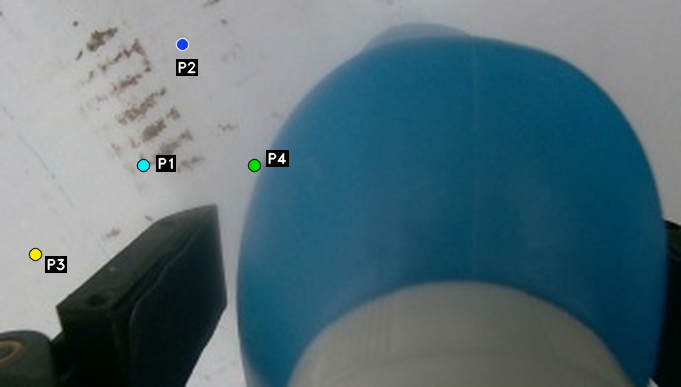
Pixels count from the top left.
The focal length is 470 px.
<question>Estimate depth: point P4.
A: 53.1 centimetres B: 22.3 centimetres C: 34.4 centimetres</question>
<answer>B</answer>
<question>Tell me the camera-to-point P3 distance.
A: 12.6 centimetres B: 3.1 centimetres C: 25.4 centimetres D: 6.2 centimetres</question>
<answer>C</answer>
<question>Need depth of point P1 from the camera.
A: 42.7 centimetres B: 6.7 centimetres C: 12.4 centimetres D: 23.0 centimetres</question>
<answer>D</answer>
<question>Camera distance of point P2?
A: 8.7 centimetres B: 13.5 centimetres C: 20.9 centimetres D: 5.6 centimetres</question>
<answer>C</answer>
